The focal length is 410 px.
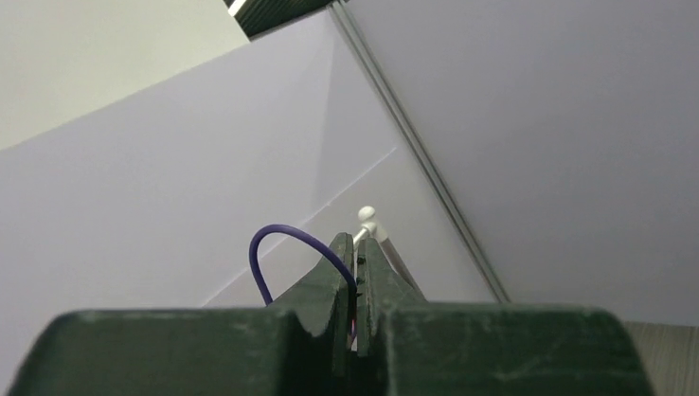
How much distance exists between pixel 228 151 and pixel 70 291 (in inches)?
13.10

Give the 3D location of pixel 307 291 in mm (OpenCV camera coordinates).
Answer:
(-9, 21, 92)

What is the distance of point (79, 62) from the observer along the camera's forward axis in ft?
2.34

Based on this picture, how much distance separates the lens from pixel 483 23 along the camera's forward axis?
777mm

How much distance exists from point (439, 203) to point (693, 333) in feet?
1.93

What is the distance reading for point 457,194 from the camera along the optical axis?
3.456ft

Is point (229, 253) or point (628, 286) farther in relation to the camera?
point (628, 286)

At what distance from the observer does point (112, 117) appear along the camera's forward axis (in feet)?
2.19

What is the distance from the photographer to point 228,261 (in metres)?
0.73

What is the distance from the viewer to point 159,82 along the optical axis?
71.6 cm

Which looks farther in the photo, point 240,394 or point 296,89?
point 296,89

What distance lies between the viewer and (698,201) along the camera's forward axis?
69.8 centimetres

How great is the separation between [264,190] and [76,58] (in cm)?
39.4

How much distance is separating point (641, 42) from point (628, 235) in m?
0.39

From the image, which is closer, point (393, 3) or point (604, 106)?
point (604, 106)

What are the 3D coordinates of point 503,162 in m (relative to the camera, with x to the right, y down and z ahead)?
(0.348, -0.080, 0.914)

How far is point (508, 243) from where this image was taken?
1.03 meters
